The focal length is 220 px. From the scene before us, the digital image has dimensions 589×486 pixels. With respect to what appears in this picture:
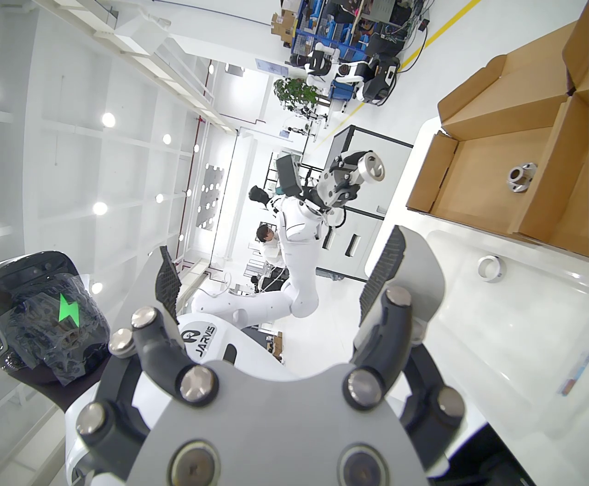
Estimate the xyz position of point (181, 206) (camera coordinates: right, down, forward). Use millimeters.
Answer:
(-2773, -885, 6028)

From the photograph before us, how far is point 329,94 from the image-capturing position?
409.6 cm

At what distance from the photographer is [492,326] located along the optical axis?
36.1 centimetres

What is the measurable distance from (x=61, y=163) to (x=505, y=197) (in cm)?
417.9

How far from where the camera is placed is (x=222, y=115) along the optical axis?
19.694 ft

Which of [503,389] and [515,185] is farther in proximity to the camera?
[515,185]

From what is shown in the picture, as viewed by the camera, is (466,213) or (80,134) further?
(80,134)

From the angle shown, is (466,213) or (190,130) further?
(190,130)

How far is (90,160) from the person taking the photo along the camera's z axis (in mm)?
3156

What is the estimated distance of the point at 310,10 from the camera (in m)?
3.895

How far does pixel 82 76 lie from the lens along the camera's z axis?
8.933 ft

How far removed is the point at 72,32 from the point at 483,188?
172.85 inches

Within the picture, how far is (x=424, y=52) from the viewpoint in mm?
2288

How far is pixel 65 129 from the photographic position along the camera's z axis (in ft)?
8.684

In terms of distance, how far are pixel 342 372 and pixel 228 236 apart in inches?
267.51

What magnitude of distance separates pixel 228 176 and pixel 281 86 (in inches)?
111.17

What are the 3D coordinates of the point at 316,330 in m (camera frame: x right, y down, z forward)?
(0.542, 1.515, 3.643)
